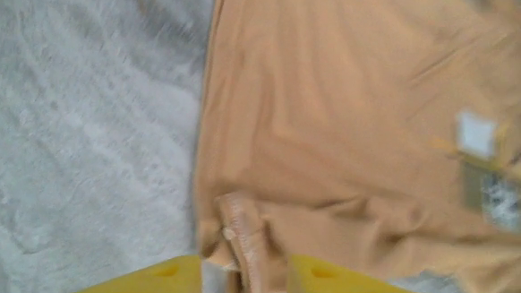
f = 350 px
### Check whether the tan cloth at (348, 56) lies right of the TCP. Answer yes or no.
yes

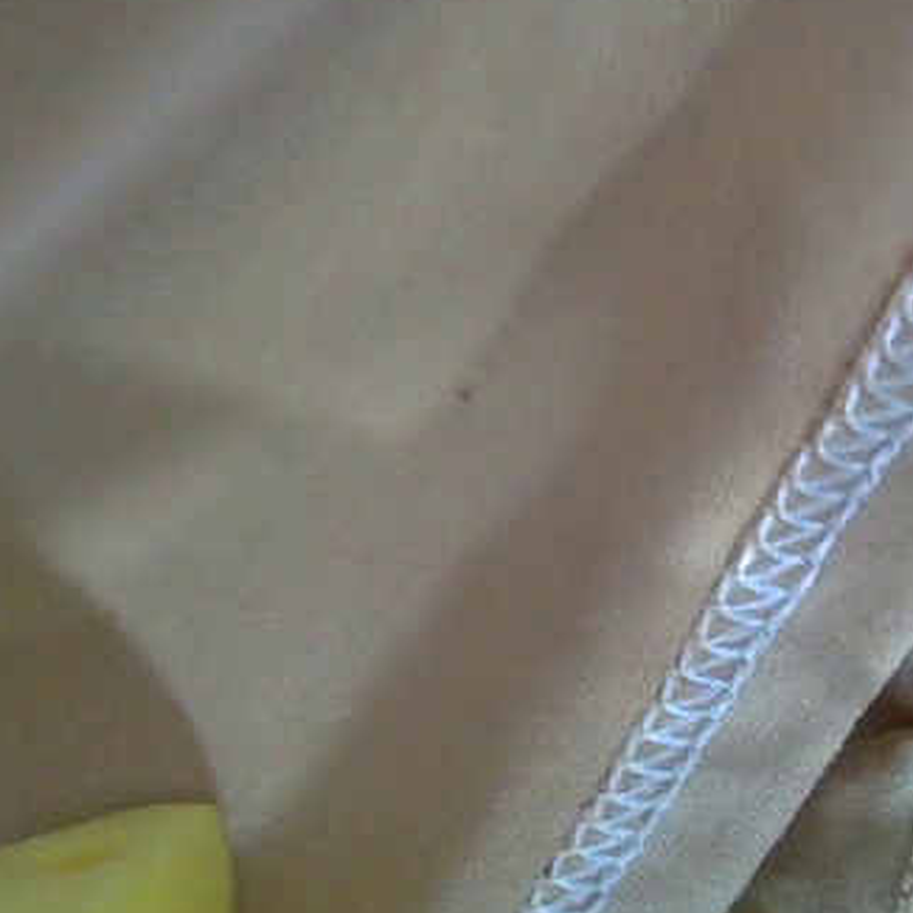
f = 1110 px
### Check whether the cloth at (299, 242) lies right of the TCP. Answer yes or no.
no

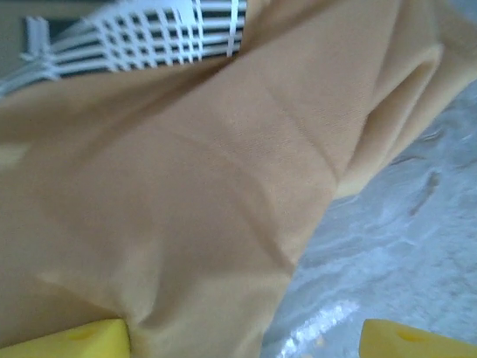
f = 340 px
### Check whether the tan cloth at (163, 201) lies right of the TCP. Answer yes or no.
no

